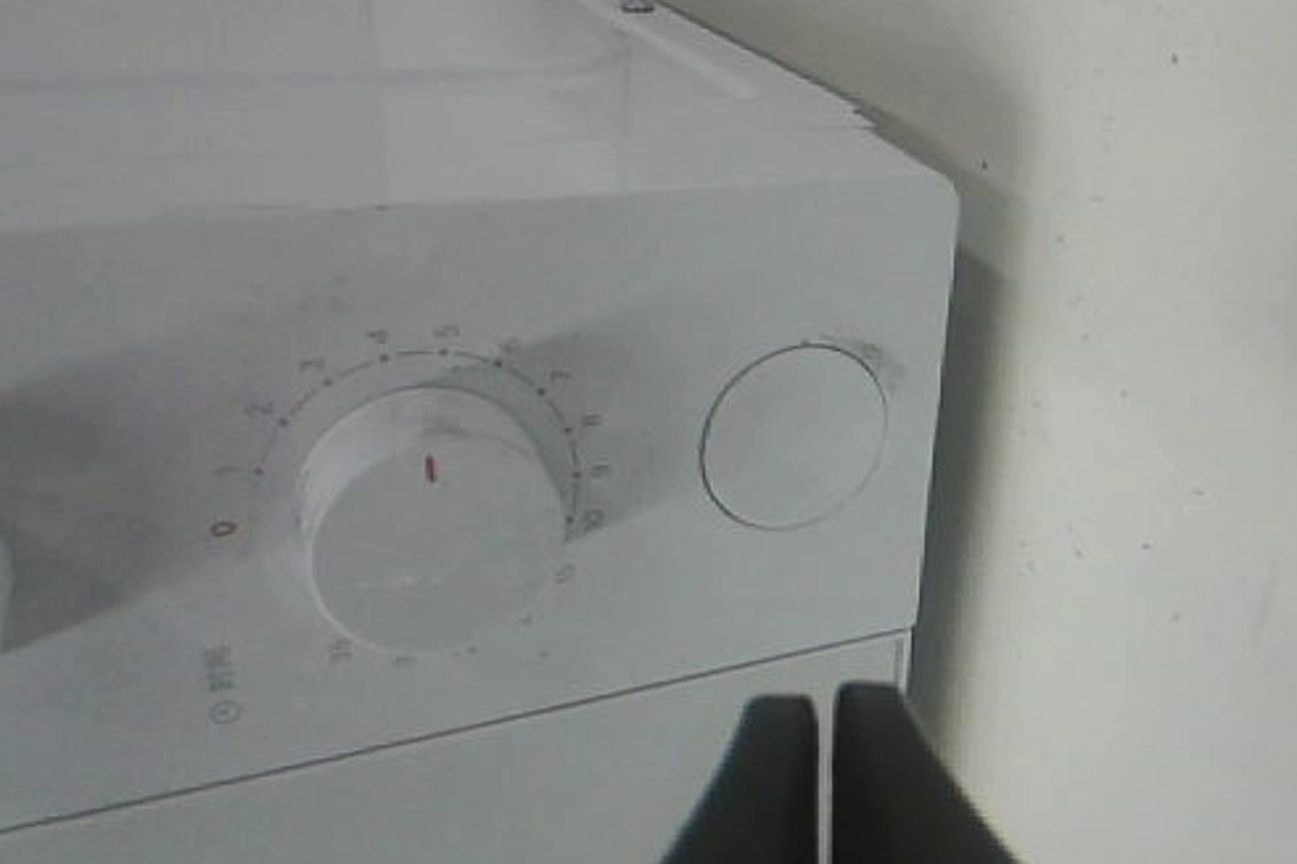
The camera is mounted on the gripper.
[INFO] the round button near 793,429_width (inches): 1.4
[INFO] the round button near 793,429 depth (inches): 9.0
